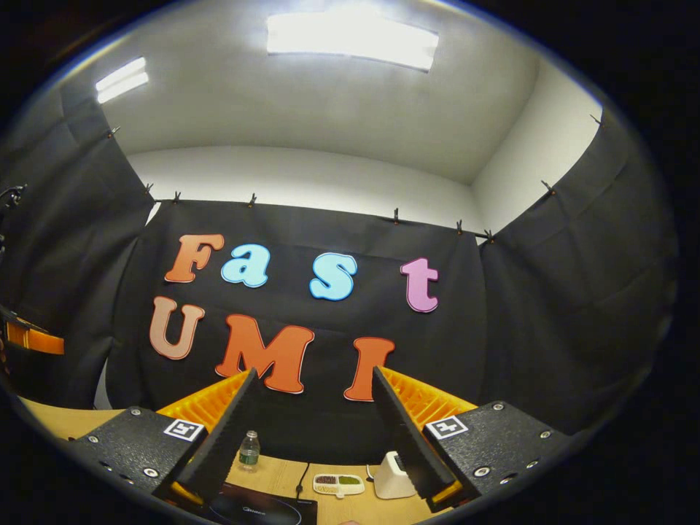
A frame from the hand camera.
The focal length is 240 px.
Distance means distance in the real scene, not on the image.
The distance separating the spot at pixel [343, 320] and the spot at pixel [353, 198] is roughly 128.2cm.
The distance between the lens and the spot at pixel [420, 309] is 87.9cm.
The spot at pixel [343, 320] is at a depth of 81.3cm.
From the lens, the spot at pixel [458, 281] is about 96.9cm away.
